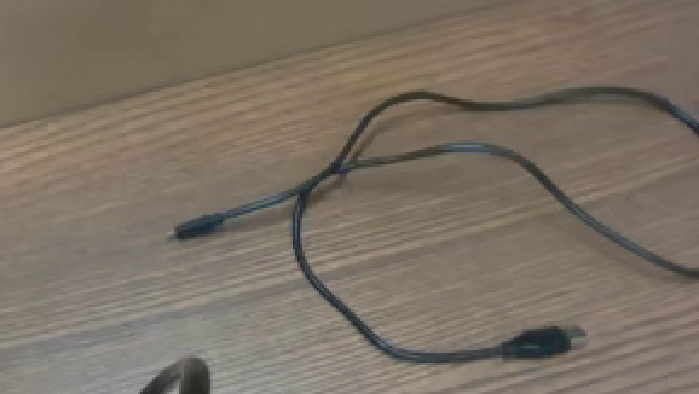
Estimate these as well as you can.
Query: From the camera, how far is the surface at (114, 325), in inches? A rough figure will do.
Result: About 18 inches.
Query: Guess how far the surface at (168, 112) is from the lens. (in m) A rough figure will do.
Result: It's roughly 0.54 meters from the lens.
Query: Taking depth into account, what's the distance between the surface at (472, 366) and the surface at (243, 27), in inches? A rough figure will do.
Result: That's roughly 10 inches.
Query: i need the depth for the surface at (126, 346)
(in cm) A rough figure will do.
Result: Its depth is about 44 centimeters.
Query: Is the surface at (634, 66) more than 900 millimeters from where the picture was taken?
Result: no
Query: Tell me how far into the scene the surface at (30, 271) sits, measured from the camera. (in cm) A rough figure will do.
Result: I'd estimate 46 centimeters.
